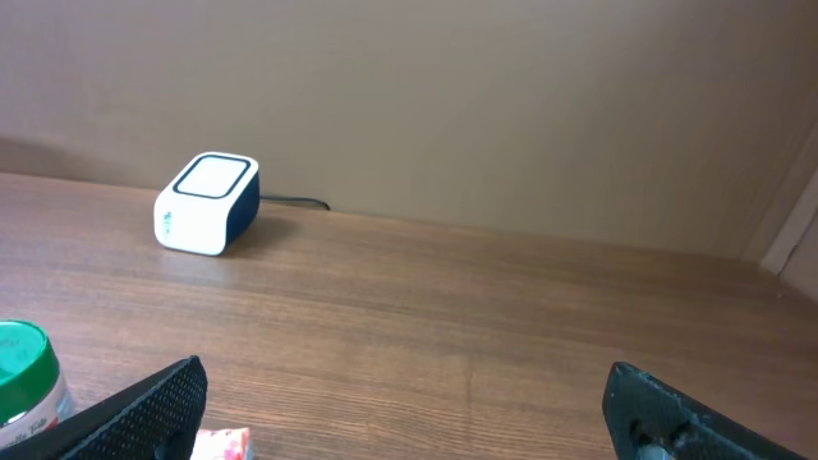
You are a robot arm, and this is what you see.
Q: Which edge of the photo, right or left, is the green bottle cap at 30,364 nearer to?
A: left
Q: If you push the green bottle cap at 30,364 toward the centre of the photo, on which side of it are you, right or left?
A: left
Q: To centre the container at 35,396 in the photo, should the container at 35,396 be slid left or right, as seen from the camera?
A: right
